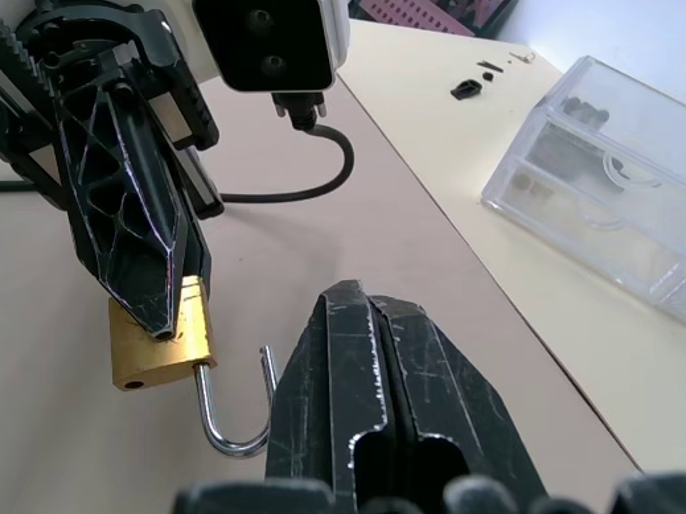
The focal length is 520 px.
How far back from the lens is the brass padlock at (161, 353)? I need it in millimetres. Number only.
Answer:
115
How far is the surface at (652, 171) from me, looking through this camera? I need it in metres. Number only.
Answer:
0.337
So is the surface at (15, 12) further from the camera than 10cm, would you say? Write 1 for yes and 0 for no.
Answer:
1
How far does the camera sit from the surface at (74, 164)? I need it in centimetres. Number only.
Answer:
12.7
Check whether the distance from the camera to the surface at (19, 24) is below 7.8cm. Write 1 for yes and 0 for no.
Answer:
0
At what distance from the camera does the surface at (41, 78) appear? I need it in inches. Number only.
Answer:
5.2
